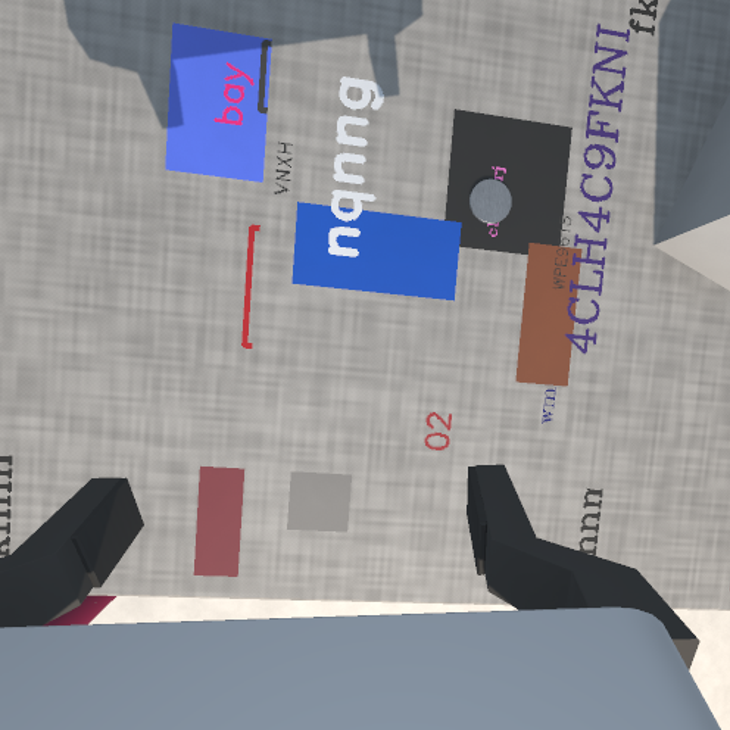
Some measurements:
How far would the fingers have to move in a straight line to touch the coin?
=> That's about 205 millimetres.
the move, not forward, that aims the claw at point [436, 275]?
=> Move 47 millimetres to the right and 25 millimetres up.
How far is point [439, 21] from my fingertips?
=> The gap is 266 millimetres.
